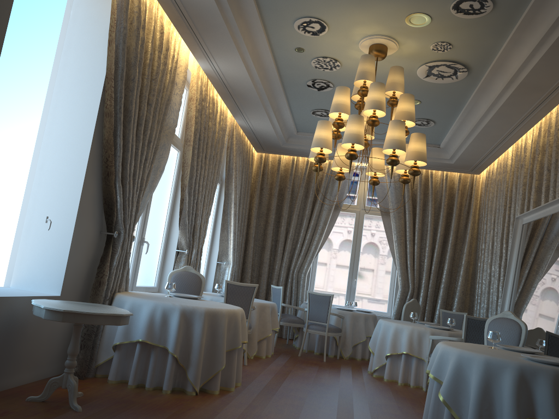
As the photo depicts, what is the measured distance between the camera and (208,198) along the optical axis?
8.02 meters

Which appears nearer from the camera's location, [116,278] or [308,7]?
[116,278]

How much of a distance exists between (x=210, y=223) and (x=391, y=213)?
3.91 m

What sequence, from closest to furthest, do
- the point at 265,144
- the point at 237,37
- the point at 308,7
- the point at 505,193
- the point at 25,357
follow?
the point at 25,357, the point at 308,7, the point at 237,37, the point at 505,193, the point at 265,144

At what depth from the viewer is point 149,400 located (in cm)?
427

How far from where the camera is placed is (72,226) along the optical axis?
4691 mm

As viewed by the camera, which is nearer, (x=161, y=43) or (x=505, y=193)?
(x=161, y=43)

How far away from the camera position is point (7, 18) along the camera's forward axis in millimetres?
3537

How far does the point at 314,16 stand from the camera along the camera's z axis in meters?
5.72

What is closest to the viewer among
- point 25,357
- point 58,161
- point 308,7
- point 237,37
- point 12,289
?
point 25,357

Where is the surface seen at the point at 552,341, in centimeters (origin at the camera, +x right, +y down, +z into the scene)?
(298, 144, 528)

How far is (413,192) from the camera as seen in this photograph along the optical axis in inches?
425

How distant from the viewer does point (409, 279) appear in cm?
1022

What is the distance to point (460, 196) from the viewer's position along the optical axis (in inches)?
412

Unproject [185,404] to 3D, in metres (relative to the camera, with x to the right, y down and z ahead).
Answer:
(-0.83, 1.74, 4.31)

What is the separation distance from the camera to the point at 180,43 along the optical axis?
6.46 meters

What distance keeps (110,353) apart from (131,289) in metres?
1.65

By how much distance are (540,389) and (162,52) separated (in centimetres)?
530

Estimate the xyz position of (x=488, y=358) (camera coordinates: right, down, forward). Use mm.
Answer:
(1731, 1230, 4003)

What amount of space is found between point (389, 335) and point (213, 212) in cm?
442

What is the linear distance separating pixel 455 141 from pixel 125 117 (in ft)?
20.9

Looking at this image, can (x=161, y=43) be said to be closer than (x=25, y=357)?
No

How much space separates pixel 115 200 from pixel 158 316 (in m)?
1.31
